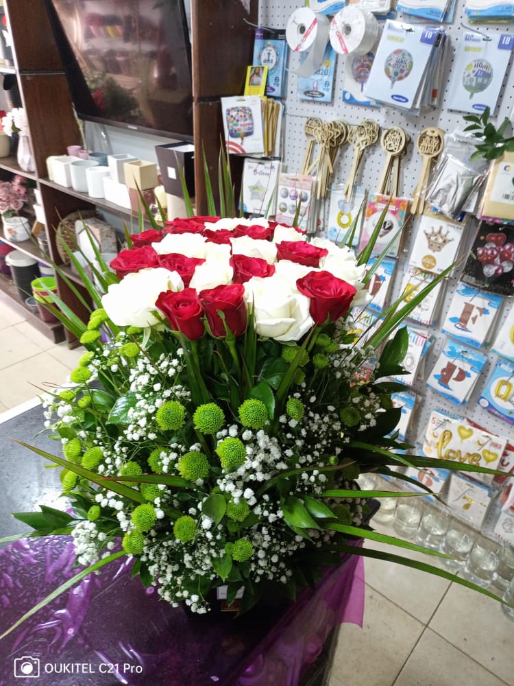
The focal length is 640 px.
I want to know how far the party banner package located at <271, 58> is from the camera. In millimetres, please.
2016
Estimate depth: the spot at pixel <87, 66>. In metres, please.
2.531
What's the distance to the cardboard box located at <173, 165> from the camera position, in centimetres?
216.0
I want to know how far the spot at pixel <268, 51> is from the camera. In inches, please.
79.3
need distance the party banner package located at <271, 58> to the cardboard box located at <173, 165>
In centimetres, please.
46.9
